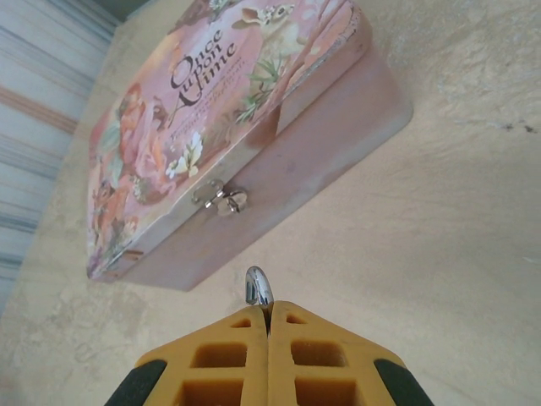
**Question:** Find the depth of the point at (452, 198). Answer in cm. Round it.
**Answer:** It's about 18 centimetres away.

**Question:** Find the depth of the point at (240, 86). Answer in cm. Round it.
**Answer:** It's about 19 centimetres away.

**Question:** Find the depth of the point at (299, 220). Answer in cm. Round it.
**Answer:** It's about 24 centimetres away.

